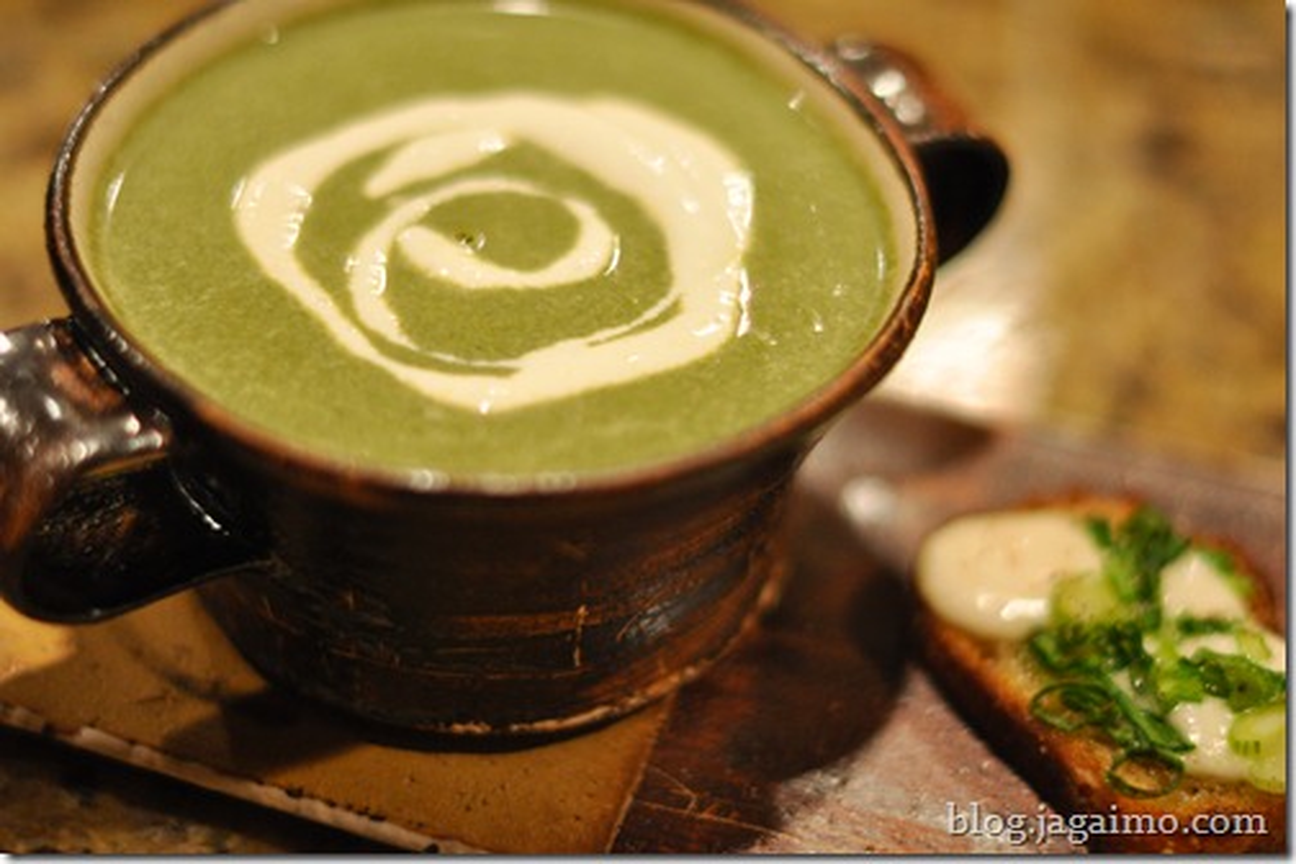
Q: camera to the toasted bread slice distance pls
Give it in inches.
A: about 12.2 inches
Q: Need depth of the cream swirl in soup from the camera. Give it in inches.
A: about 12.1 inches
Q: Give the depth of the mug handle at <934, 140> relative to the camera. Give it in inches.
A: about 13.0 inches
Q: What's the camera's distance to the spot at pixel <250, 543> (inches)?
A: about 11.5 inches
Q: Now find how far the spot at pixel <556, 114> is from the toasted bread slice at <1091, 757>. Give it in inches.
A: about 4.6 inches
